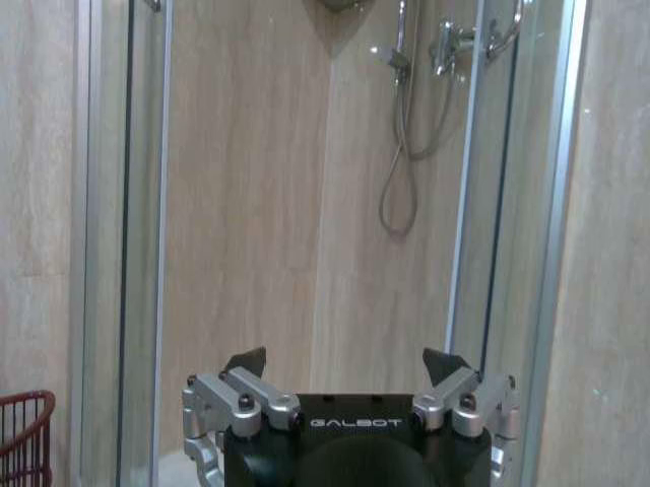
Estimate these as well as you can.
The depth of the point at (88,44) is 31.0 in.
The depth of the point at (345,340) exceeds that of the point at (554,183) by 17.8 in.
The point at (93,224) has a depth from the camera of 32.2 in.
